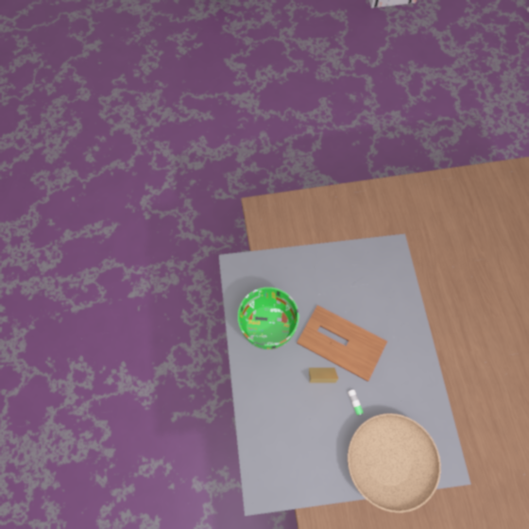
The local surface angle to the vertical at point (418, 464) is 61°.
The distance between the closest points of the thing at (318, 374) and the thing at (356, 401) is 3.1 cm.
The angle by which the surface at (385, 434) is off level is 28°.
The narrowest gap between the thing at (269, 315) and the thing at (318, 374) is 7.3 cm.
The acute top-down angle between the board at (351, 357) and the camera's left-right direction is 29°.
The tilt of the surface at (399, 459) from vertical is 90°.
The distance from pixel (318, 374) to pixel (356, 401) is 9.6 cm.
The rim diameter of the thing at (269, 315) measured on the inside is 12.2 cm.
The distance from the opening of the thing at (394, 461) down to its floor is 4.5 cm.
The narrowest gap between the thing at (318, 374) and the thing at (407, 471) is 9.8 cm.
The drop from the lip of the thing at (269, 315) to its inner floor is 7.6 cm.
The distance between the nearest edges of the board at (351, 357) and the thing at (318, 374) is 0.6 cm.
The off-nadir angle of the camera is 24°.
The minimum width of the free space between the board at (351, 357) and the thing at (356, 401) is 3.2 cm.
